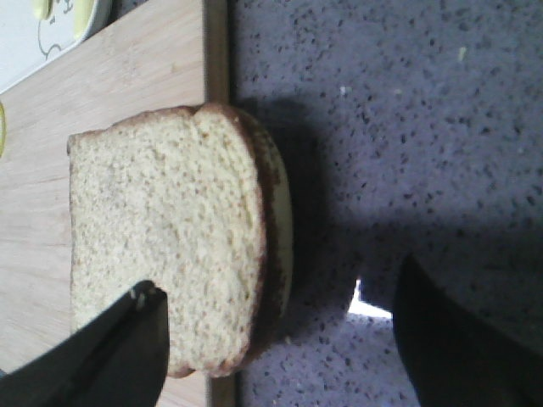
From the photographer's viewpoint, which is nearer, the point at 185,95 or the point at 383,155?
the point at 383,155

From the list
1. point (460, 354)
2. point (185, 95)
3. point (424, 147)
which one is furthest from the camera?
point (185, 95)

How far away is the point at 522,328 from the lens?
119 millimetres

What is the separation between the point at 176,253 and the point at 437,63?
4.70 inches

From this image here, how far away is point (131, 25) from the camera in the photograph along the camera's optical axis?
0.763ft

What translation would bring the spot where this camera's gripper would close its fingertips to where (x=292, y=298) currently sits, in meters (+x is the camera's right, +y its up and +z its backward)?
(0.007, -0.012, -0.057)

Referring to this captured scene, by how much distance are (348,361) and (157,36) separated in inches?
6.97

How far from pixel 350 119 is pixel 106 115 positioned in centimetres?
15.7

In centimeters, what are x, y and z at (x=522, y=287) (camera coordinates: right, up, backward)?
(7.2, -2.7, -12.0)

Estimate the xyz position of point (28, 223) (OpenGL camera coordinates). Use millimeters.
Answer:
(-183, -23, -320)

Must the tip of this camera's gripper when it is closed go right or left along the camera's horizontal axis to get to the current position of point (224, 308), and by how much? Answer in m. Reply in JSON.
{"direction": "left", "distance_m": 0.019}

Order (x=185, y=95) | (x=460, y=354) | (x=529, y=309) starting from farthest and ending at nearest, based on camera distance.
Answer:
(x=185, y=95) → (x=529, y=309) → (x=460, y=354)

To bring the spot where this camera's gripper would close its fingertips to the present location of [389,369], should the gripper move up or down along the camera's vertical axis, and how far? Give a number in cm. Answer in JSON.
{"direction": "down", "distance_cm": 2.9}

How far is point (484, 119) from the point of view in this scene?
5.07 inches

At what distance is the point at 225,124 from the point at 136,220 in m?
0.07

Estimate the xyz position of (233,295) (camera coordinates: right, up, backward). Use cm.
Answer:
(-1.3, -3.6, -15.0)

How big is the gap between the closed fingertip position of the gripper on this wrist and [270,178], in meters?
0.05

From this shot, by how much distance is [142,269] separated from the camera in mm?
187

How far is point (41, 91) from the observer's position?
12.25 inches

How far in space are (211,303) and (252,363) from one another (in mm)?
48

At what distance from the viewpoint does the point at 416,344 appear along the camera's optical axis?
0.323 feet

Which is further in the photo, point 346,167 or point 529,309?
point 346,167

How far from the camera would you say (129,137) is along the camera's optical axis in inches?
7.75

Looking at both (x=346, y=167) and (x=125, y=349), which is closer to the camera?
(x=125, y=349)

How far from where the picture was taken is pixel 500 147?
12.6 centimetres

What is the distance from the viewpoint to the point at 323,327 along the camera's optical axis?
163 millimetres

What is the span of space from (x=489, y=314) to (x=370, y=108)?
78mm
